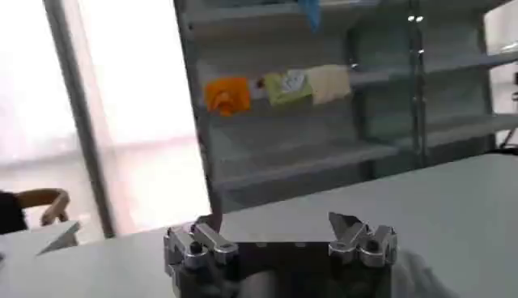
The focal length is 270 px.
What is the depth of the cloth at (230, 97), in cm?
111.6
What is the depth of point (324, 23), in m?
1.387
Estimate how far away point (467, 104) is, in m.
1.781
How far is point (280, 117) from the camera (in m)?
1.538
